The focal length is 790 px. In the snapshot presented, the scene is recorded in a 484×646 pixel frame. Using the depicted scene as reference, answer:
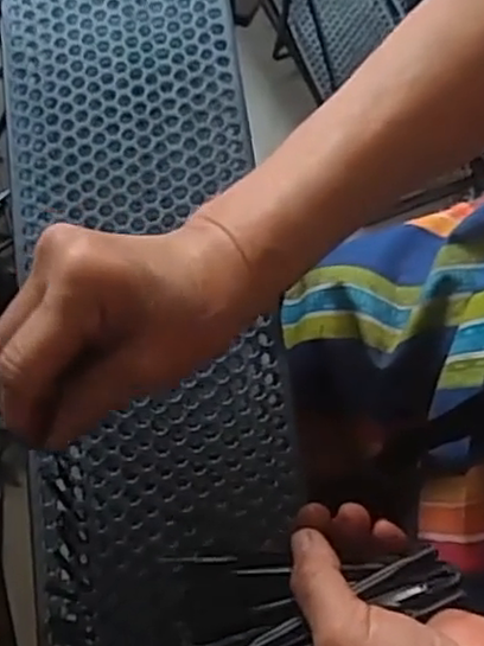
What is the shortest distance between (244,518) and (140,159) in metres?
0.22

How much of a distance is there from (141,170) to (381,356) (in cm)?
18.6

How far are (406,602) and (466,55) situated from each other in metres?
0.22

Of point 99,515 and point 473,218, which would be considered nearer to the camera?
point 99,515

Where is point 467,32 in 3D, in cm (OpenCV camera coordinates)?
(8.8, -11.4, 34.1)

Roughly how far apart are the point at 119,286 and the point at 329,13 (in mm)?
968

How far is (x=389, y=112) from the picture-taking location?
13.48 inches

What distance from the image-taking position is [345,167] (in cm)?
34.1

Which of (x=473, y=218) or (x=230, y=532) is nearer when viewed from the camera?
(x=230, y=532)

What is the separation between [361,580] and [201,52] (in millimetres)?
326

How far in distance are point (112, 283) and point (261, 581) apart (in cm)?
15.2

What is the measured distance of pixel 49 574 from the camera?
0.39 meters

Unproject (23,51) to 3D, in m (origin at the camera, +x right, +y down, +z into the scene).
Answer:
(-0.136, -0.167, 0.497)

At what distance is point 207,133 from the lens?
480 mm

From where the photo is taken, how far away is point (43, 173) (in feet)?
1.53

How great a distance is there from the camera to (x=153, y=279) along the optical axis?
302 millimetres

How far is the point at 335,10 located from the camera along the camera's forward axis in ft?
3.80

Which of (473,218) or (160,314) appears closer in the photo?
(160,314)

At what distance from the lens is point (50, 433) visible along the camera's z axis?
31.9cm

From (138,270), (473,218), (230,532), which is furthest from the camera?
(473,218)

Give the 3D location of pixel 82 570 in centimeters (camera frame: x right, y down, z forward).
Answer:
(-8.0, 12.5, 38.5)

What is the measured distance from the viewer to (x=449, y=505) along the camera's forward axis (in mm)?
451

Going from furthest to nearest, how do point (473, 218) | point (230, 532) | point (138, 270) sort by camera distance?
point (473, 218) > point (230, 532) > point (138, 270)
